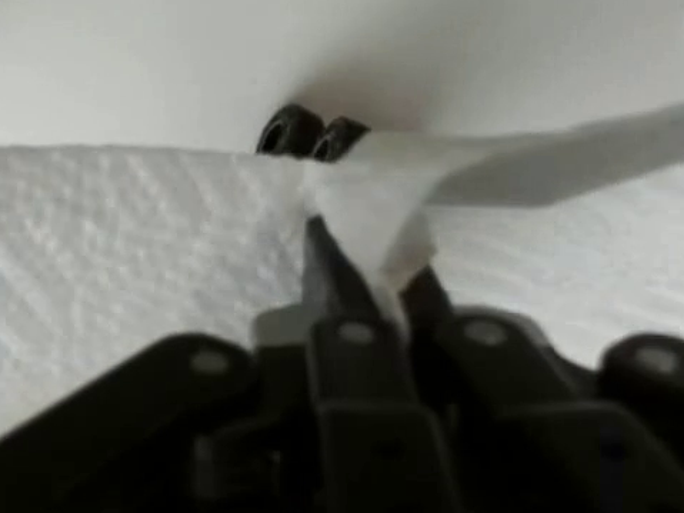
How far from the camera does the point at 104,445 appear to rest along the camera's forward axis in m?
0.104

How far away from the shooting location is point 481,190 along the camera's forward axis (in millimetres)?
165

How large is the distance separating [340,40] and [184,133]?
5.9 centimetres

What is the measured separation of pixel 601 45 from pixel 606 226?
20.6 centimetres

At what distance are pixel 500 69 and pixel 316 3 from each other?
70 millimetres

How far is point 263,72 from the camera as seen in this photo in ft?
1.115

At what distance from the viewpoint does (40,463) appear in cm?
10.1

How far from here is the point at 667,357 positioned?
0.421 feet

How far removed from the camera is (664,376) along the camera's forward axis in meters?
0.125

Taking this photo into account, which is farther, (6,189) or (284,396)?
(6,189)

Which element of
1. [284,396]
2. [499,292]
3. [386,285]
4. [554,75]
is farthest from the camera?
[554,75]

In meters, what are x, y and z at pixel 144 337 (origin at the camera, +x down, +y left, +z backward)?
(0.013, 0.032, -0.167)

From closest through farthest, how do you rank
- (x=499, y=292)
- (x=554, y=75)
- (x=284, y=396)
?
1. (x=284, y=396)
2. (x=499, y=292)
3. (x=554, y=75)

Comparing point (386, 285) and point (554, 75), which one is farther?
point (554, 75)

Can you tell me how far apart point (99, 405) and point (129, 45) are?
232 millimetres

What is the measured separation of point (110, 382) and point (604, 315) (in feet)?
0.352

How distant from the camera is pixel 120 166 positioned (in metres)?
0.154

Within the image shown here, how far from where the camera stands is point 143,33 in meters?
0.322

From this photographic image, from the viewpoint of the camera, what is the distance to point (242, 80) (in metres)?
0.340

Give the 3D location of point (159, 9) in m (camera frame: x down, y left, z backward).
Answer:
(-0.078, 0.057, -0.320)

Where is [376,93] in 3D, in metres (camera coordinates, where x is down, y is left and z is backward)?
(-0.055, -0.011, -0.356)
